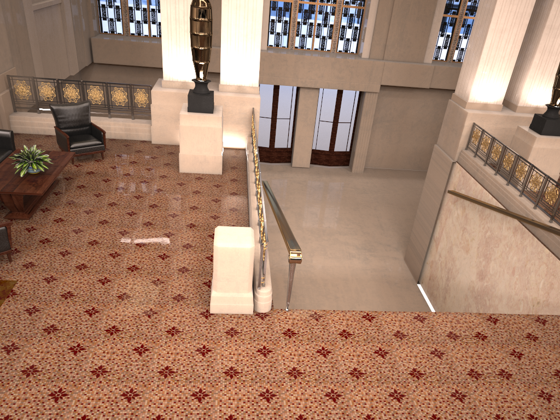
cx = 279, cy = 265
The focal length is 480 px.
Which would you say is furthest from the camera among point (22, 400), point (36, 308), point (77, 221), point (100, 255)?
point (77, 221)

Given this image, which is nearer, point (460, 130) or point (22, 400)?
point (22, 400)

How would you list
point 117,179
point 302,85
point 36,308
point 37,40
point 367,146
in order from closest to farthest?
point 36,308 < point 117,179 < point 37,40 < point 302,85 < point 367,146

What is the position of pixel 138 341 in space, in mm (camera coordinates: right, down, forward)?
(-1328, 713, 4509)

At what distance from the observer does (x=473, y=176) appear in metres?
8.98

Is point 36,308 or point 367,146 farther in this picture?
point 367,146

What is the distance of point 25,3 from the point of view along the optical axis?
9.82 m

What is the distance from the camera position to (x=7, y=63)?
28.8 feet

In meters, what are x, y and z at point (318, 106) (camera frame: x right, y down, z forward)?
(1.28, -5.27, 16.04)

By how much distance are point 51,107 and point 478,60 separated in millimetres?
7574

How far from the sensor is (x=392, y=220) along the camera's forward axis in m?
13.9

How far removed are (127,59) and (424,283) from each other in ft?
35.3

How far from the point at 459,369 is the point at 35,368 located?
12.5 feet

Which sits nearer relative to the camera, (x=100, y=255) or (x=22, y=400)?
(x=22, y=400)

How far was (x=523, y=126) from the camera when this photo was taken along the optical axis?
28.3 feet

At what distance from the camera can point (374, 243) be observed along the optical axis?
1268 centimetres

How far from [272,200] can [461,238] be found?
425 cm

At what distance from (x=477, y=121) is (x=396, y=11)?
23.3 feet

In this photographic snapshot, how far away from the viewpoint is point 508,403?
4.25 m

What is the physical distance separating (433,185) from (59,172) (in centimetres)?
748

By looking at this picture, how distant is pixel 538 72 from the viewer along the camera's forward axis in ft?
29.9

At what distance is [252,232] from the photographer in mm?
4825

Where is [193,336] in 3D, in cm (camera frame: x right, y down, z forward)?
(-83, 68, 464)
